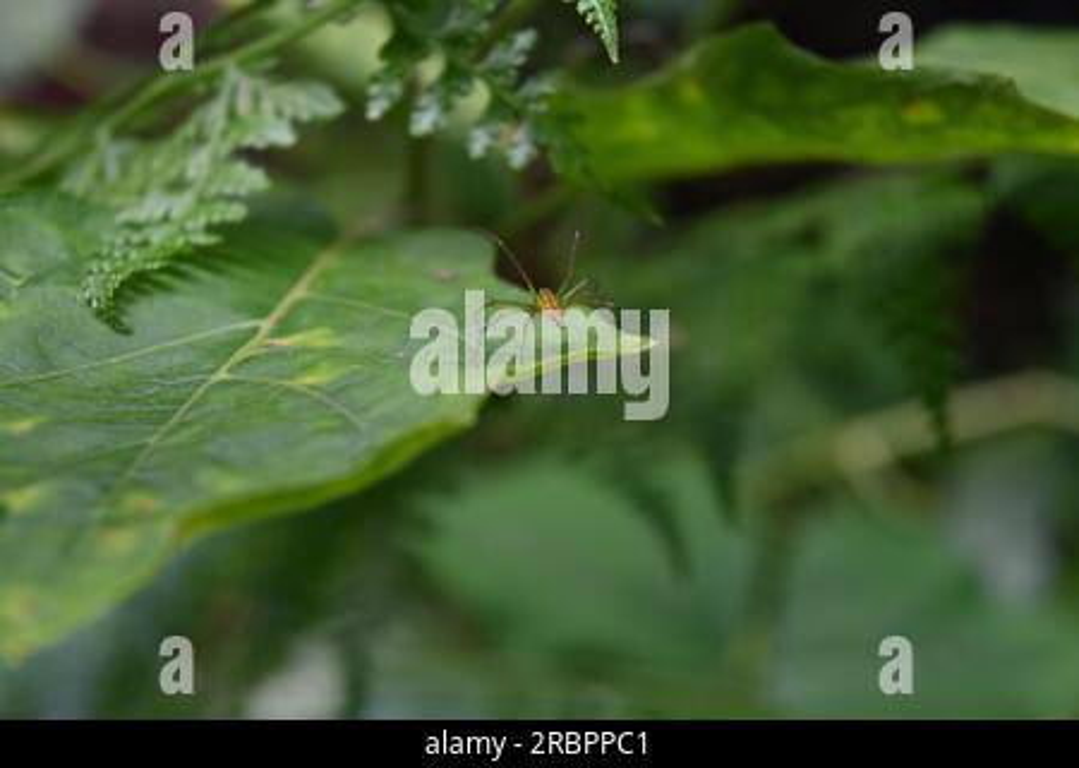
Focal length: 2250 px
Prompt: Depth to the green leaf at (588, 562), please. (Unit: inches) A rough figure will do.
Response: 25

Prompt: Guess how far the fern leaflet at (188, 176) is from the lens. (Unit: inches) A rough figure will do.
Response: 13

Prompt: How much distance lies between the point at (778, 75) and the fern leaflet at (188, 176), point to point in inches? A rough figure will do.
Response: 4

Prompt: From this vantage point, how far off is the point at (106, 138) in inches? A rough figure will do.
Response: 14

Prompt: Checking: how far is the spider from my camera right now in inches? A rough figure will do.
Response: 13

